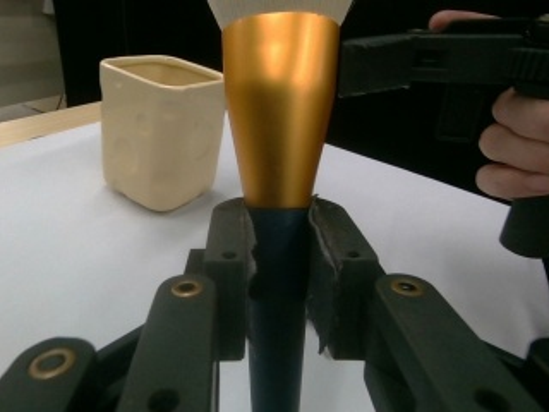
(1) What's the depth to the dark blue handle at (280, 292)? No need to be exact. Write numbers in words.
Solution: Eight centimetres
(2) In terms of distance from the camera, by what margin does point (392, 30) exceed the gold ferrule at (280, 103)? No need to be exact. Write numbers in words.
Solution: Seventy-one centimetres
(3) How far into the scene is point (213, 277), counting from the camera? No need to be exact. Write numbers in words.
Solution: Seven centimetres
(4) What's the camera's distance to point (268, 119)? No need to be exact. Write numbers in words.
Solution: Eight centimetres
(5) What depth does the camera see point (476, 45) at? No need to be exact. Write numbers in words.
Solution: Sixteen centimetres
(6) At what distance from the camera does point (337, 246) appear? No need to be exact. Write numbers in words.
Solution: Seven centimetres
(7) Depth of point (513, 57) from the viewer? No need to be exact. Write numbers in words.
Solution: Sixteen centimetres
